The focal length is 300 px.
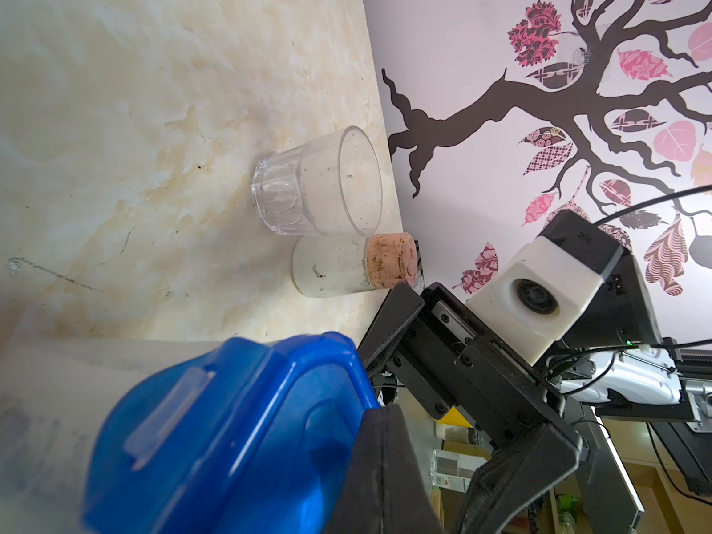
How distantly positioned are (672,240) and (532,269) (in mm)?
678

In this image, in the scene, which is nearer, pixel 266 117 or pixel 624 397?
pixel 266 117

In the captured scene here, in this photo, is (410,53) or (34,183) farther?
(410,53)

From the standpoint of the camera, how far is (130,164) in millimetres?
179

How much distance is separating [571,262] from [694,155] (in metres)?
0.633

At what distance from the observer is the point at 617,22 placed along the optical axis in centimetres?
44.1

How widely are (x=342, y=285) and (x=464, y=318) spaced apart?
127mm

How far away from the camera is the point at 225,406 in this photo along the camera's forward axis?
0.066 meters

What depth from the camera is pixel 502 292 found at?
13.8 centimetres

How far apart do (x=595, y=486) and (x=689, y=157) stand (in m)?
0.702

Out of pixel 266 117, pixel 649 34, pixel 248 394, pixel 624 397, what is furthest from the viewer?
pixel 649 34

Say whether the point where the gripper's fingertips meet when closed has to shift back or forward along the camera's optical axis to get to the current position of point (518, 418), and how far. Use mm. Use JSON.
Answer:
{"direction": "forward", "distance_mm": 70}

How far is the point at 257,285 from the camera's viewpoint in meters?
0.263

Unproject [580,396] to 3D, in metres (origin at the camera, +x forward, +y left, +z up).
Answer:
(0.391, -0.308, -0.166)

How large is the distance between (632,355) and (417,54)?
59.2 centimetres

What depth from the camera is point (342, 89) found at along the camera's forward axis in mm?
419

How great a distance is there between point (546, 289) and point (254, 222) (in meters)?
0.223

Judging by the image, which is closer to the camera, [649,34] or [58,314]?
[58,314]

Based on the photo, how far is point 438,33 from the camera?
546 mm

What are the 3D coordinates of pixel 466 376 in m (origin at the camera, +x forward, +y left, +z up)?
(0.181, -0.068, -0.062)

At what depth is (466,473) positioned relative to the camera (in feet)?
2.342

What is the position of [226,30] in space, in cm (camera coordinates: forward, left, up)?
(24.1, 10.3, 17.8)

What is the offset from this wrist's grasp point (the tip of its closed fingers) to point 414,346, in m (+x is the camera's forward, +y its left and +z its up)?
(0.114, -0.035, -0.006)

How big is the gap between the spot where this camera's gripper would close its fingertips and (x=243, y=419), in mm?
48

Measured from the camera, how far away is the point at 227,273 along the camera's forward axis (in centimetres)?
23.7

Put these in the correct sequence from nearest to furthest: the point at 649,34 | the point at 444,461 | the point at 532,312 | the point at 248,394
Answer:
the point at 248,394
the point at 532,312
the point at 649,34
the point at 444,461

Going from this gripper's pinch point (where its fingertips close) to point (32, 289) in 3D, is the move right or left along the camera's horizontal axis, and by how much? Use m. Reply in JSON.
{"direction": "left", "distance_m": 0.149}
